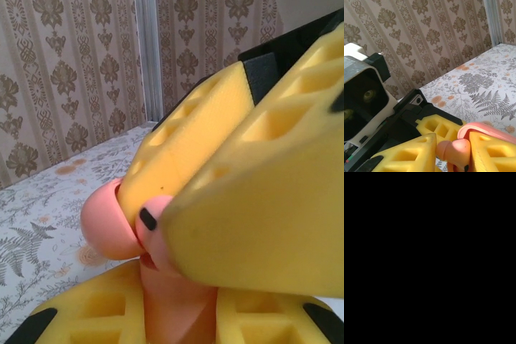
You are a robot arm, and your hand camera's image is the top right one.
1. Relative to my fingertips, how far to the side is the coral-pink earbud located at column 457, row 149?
Right: 0.002 meters
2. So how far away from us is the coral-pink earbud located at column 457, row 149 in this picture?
0.081 meters
